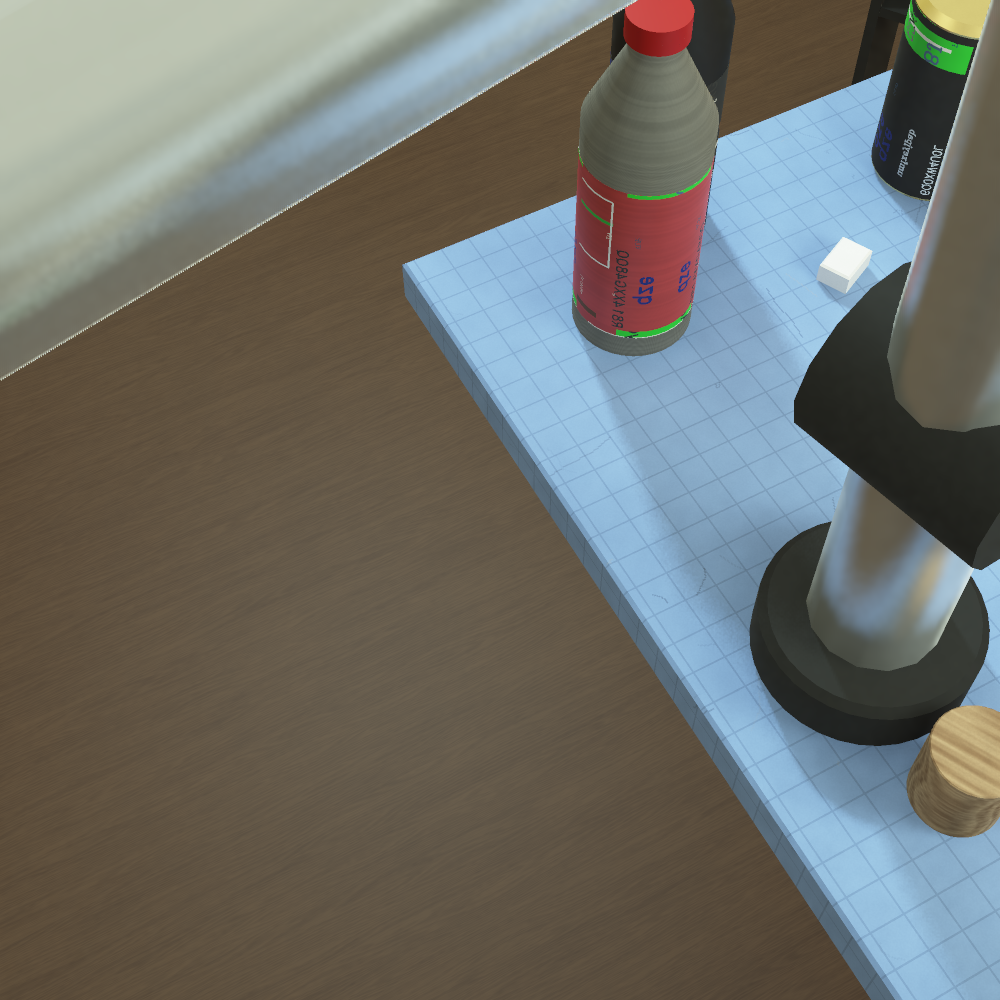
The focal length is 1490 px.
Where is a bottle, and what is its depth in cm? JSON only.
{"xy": [643, 186], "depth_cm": 68.8}
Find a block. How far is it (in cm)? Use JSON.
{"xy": [844, 265], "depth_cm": 80.7}
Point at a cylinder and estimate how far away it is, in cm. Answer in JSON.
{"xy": [959, 773], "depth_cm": 61.1}
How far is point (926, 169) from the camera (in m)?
0.828
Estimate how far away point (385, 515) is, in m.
1.827
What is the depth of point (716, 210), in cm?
84.9
